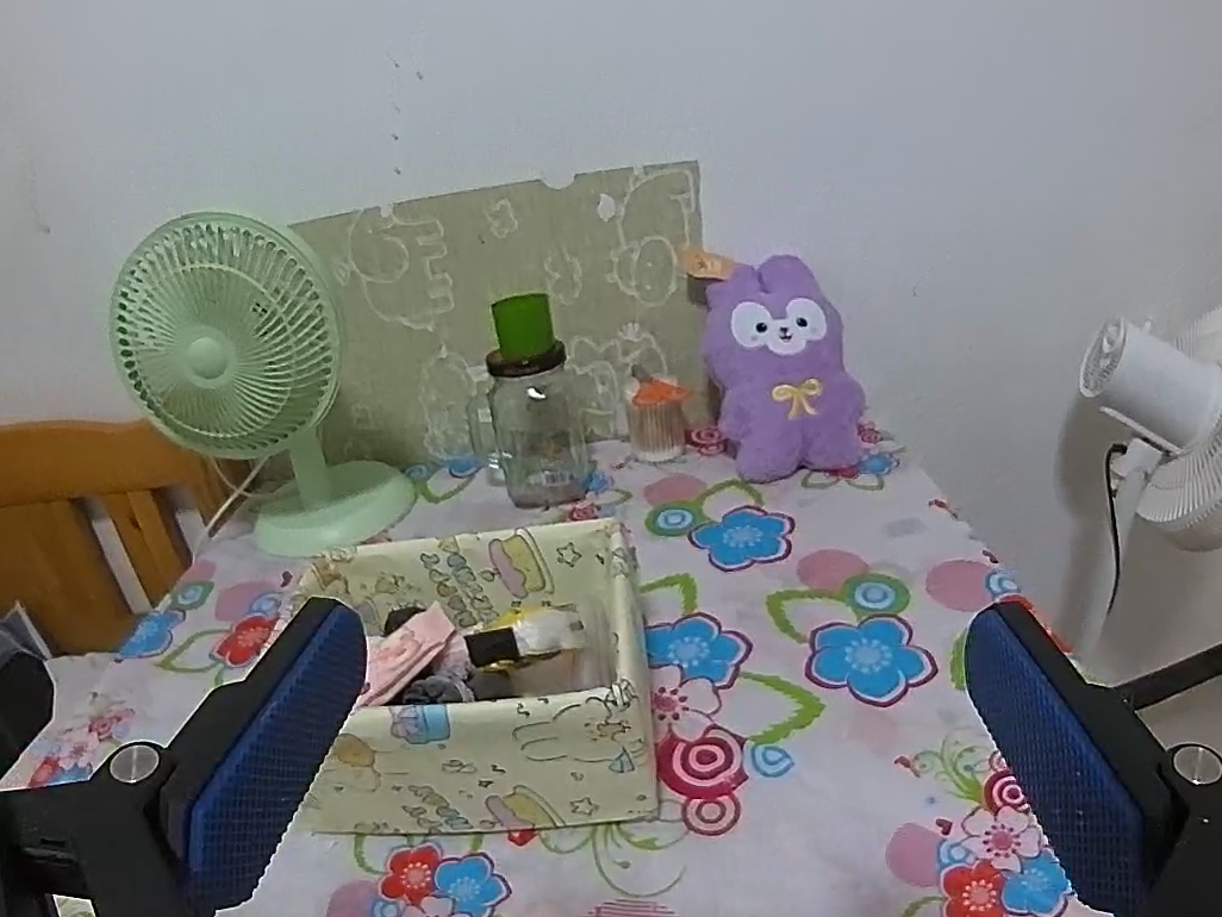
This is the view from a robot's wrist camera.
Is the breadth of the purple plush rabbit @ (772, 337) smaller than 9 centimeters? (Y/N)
N
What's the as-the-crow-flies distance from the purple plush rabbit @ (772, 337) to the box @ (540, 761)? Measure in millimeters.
453 millimeters or so.
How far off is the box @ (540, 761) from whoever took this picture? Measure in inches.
Approximately 11.6 inches.
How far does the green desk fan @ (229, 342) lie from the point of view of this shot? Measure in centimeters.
The camera is 49.3 centimeters from the green desk fan @ (229, 342).
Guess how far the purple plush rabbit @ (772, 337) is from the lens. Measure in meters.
The purple plush rabbit @ (772, 337) sits about 0.663 meters away.
